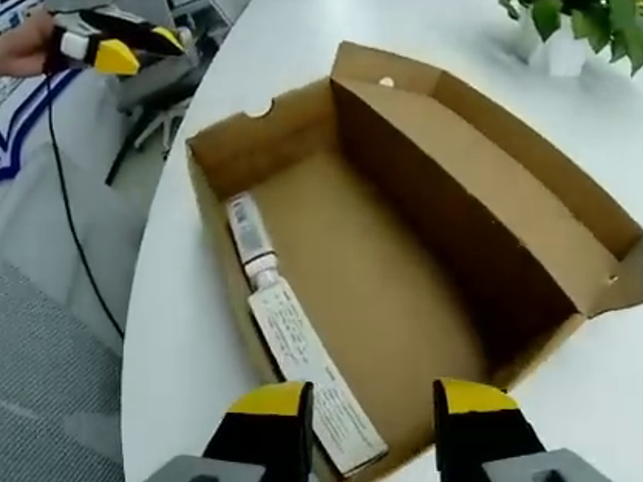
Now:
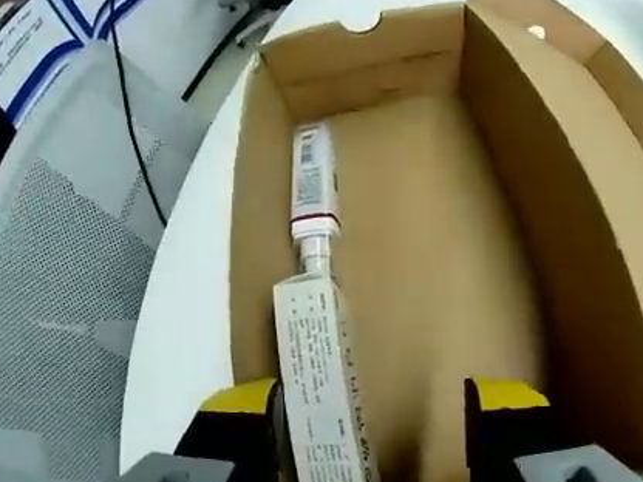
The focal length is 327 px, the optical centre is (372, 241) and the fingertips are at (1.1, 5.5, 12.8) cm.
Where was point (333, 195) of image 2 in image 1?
[269, 240]
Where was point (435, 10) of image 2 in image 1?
[310, 87]
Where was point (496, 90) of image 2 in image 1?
[370, 137]
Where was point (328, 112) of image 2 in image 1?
[246, 184]
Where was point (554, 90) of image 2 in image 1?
[411, 124]
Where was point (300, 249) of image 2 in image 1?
[256, 282]
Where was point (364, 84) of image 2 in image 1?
[270, 155]
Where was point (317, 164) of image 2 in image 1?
[251, 221]
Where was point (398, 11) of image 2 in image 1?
[284, 95]
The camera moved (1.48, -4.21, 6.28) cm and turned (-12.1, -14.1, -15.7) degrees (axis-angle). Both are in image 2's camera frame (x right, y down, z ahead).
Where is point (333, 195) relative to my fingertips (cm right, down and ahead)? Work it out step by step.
Match in image 1: (269, 240)
Lens distortion: small
Corrected for the turn = (269, 240) rotated by (12.1, 14.1, 15.7) degrees = (364, 155)
Disparity in y = 155 - 195 = -40 px
Pixels from centre = 155 - 241 = -86 px
Depth = (focal length × move down - pixels from centre × move ahead) / disparity = (327 × (-4.21) - (-86) × 6.28) / (-40) = (-1376.67 - (-540.08)) / (-40) = -836.59 / (-40) = 20.9 cm
Right of the camera = (x - centre x) × depth / focal length = (333 - 372) × 20.9 / 327 = -2.5 cm
Down from the camera = (y - centre y) × depth / focal length = (195 - 241) × 20.9 / 327 = -2.9 cm
From the fingertips = (right, down, depth) - fingertips = (-2.5, -2.9, 20.9) - (1.1, 5.5, 12.8) = (-3.6, -8.4, 8.1) cm
Between the fingers? no
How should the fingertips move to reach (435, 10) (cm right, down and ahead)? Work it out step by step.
Match in image 1: (310, 87)
Lens distortion: too large to triangulate
Depth by eye ≈ 17.9 cm
Right of the camera ≈ 4.3 cm
Down from the camera ≈ -15.8 cm
From the fingertips = (right, down, depth) - fingertips = (4.3, -15.8, 17.9) - (1.1, 5.5, 12.8) = (3.2, -21.3, 5.1) cm
Between the fingers? no
